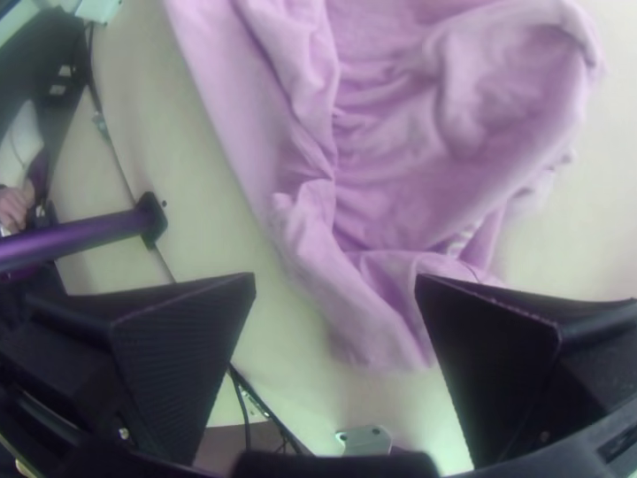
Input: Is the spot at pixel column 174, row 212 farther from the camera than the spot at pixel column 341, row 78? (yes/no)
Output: yes
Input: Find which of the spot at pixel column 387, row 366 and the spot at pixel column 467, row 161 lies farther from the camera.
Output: spot at pixel column 387, row 366
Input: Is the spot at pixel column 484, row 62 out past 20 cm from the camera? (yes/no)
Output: no
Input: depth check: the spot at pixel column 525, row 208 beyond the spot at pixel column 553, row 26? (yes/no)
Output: yes
